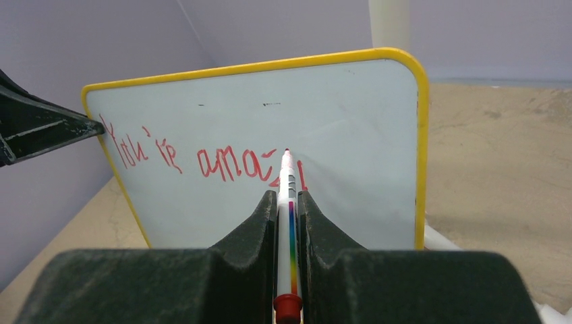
Please tell me the depth of the white marker located at (287, 169) as seen from the camera.
18.7 cm

Distance of the spot at (79, 66) from camera < 100 cm? Yes or no?
yes

Please report the distance between the lens and the spot at (237, 177).
26.8 cm

From the camera's point of view, is the spot at (46, 35) or the spot at (292, 215) farther away?
the spot at (46, 35)

What is the distance between the camera and the spot at (460, 197)?
37.8 cm

Measure the spot at (383, 15) to the white marker located at (287, 169), straight line.
11.5 cm

